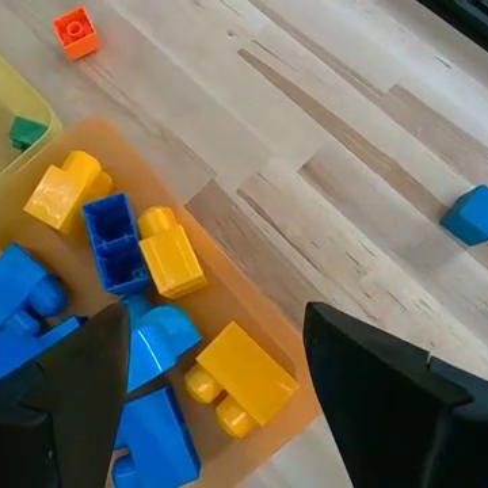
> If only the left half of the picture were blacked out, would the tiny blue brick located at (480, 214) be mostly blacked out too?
No
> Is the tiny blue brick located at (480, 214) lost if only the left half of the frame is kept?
Yes
